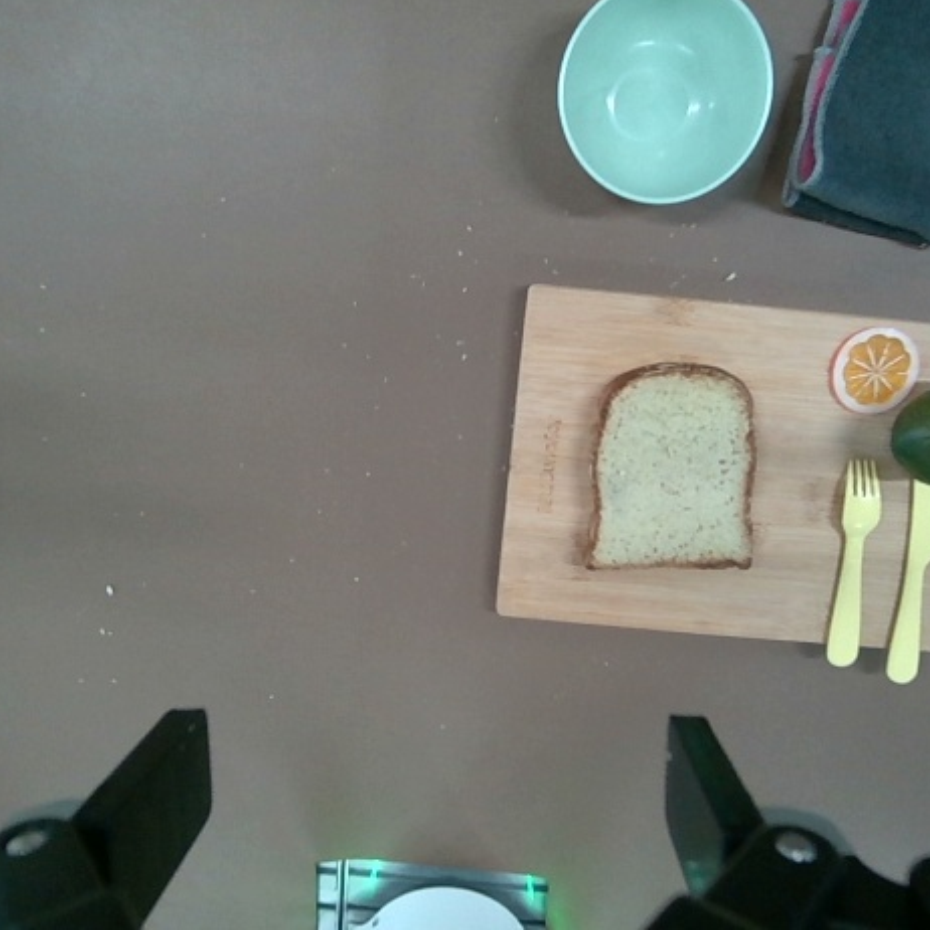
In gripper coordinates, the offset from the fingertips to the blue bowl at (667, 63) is 4.6 inches right, 10.1 inches up and 13.1 inches forward.
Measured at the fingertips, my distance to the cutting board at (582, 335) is 15.0 inches.
